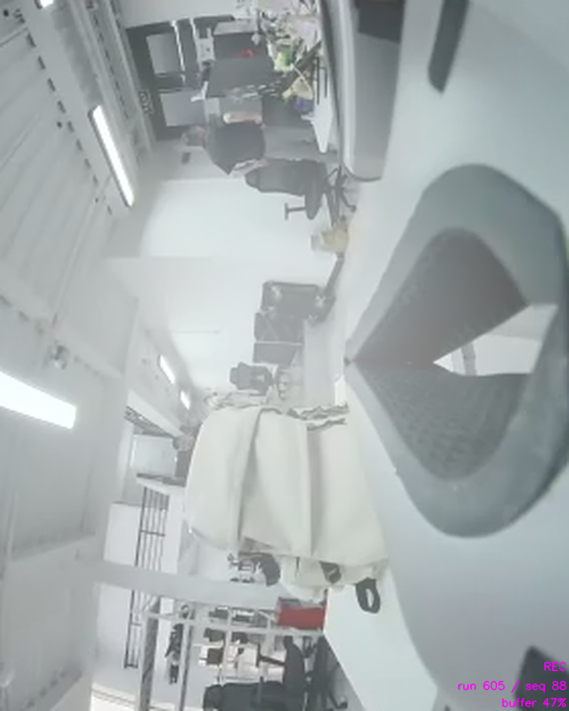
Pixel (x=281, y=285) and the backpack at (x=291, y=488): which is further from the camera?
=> pixel (x=281, y=285)
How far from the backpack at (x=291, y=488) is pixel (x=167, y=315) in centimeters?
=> roughly 427cm
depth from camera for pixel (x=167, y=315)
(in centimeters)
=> roughly 432cm
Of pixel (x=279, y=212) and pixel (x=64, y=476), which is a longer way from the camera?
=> pixel (x=279, y=212)
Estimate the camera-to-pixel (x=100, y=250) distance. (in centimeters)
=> roughly 313cm
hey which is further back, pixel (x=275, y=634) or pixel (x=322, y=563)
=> pixel (x=275, y=634)
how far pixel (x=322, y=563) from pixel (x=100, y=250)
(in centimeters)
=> roughly 384cm
